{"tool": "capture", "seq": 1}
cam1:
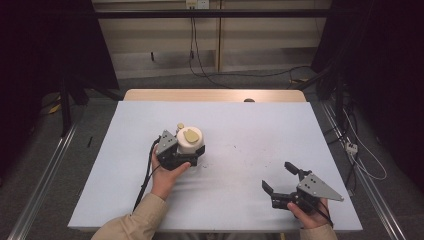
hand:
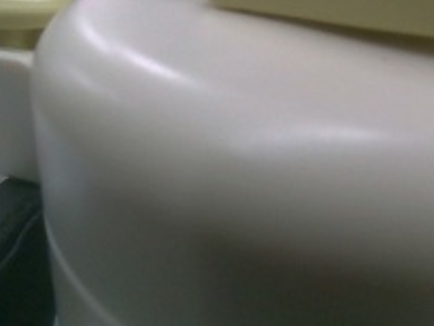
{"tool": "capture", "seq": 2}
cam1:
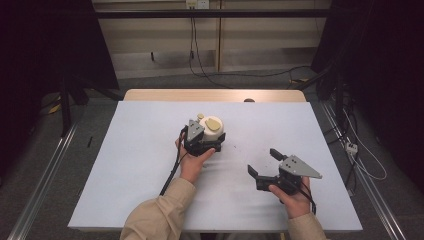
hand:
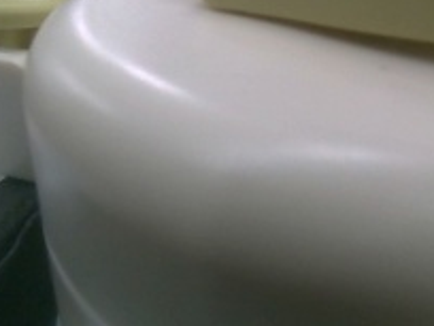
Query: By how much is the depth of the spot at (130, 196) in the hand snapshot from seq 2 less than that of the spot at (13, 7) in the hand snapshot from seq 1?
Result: 0.029 metres.
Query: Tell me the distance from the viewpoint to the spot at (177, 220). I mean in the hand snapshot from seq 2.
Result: About 0.047 metres.
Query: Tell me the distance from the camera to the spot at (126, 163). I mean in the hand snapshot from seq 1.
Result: About 0.052 metres.
